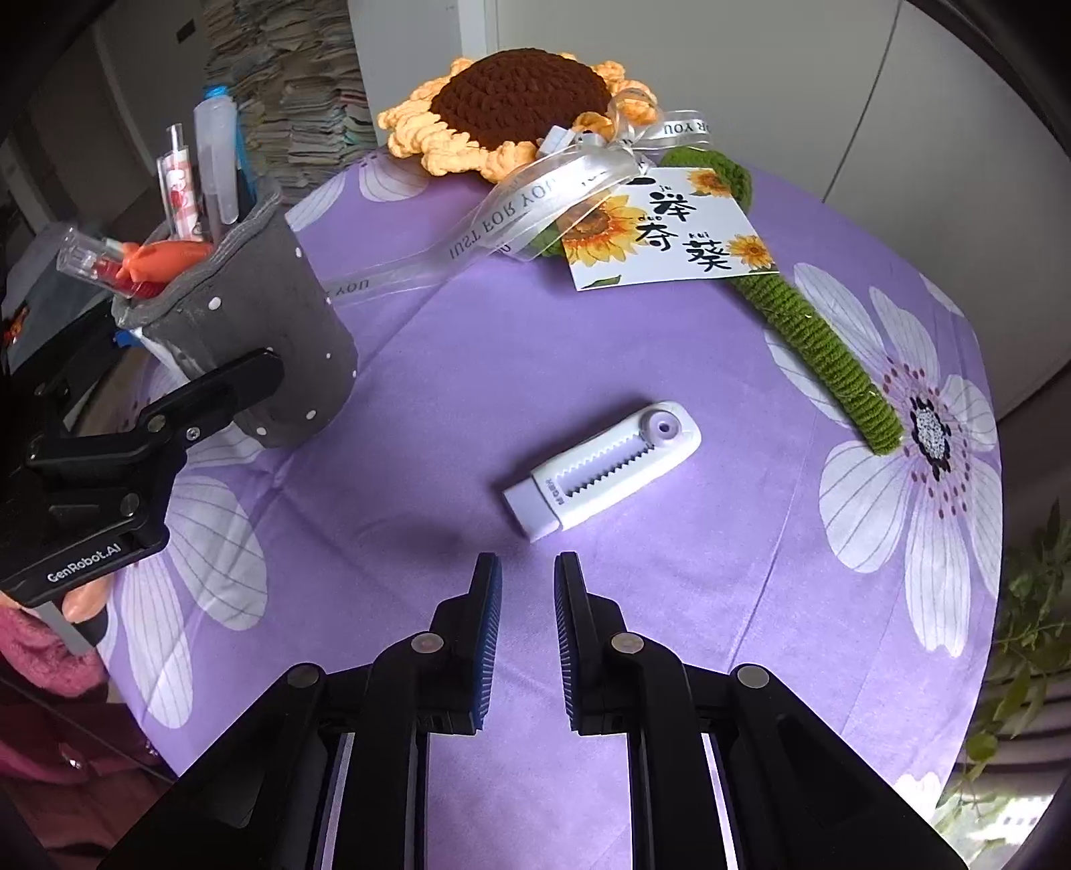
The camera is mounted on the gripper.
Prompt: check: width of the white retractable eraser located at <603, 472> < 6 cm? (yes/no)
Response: Yes.

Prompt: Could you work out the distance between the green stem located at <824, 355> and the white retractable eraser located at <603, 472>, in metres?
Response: 0.133 m.

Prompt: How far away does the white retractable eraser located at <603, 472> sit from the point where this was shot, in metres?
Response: 0.146 m.

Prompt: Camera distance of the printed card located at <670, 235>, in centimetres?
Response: 17.9 cm.

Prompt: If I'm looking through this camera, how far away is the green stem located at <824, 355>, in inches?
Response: 6.4 in.

